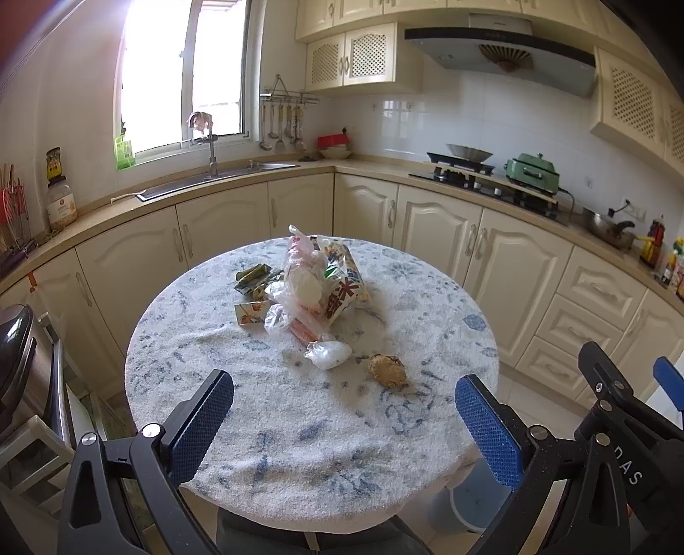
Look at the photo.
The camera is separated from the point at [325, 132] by 1.8 m.
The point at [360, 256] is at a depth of 0.6 m.
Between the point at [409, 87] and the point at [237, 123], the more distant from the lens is the point at [237, 123].
